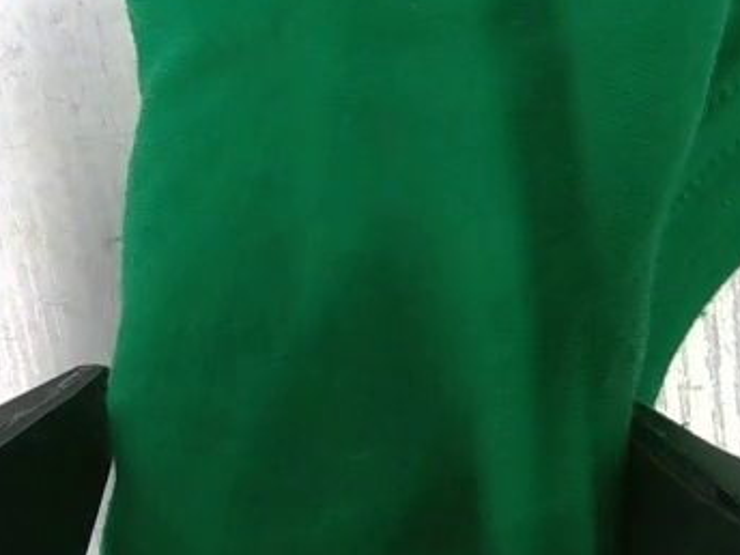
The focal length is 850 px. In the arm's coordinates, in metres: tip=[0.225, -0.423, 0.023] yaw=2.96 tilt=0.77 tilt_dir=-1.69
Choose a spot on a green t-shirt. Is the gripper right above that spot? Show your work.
Green t-shirt: at (487, 31)
Where the gripper would land: (341, 391)
Offset right in the image ~ 0.022 m
Offset up in the image ~ 0.055 m
Image right, in the arm's axes = (cos(yaw), sin(yaw)) = (cos(2.96), sin(2.96)) = (-0.984, 0.181)
Image up, in the arm's axes = (-sin(yaw), cos(yaw)) = (-0.181, -0.984)
Move = offset right * image right + offset up * image up = 0.022 * (-0.984, 0.181) + 0.055 * (-0.181, -0.984) = (-0.032, -0.050) m
Goal = tip + move = (0.225, -0.423) + (-0.032, -0.050) = (0.193, -0.473) m
Distance to move = sqrt((-0.032)**2 + (-0.050)**2) = 0.059 m
Lined up (within 0.02 m)? 0.059 >= 0.02, so no
